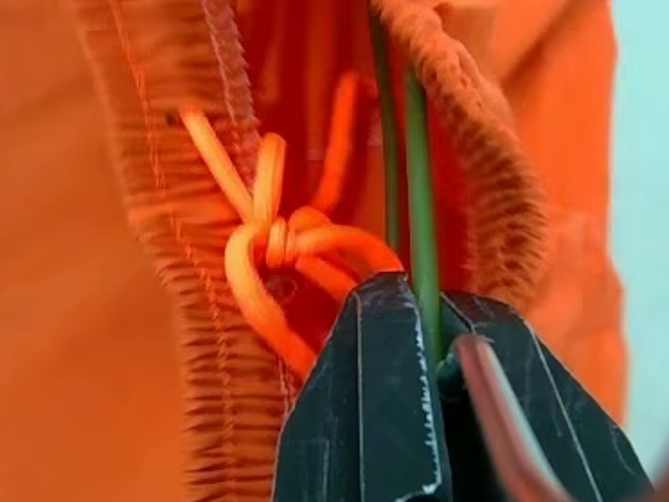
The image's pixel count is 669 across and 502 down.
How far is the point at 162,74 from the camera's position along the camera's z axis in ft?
0.457

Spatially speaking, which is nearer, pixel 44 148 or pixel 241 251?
pixel 241 251

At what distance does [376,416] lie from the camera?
0.065 metres

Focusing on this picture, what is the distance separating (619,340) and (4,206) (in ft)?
0.650

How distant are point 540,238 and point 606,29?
0.510ft

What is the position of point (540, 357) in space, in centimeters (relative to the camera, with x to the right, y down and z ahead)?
(2.2, 1.1, 7.4)

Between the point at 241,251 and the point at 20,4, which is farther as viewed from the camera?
the point at 20,4

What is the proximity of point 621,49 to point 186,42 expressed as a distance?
169 millimetres

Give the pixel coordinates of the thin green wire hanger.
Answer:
[414,171]

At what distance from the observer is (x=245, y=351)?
124 mm

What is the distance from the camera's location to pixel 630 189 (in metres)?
0.237

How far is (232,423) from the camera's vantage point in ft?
0.397

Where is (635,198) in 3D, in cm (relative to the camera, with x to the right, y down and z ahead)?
(10.3, -1.8, 23.7)

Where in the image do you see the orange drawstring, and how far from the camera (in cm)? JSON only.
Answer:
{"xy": [277, 252], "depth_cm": 12.3}

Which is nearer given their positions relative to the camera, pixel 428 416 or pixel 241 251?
pixel 428 416

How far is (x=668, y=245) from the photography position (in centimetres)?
23.6

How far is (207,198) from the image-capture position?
13.5 centimetres

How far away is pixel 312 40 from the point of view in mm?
154

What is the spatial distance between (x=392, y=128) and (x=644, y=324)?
0.148 meters
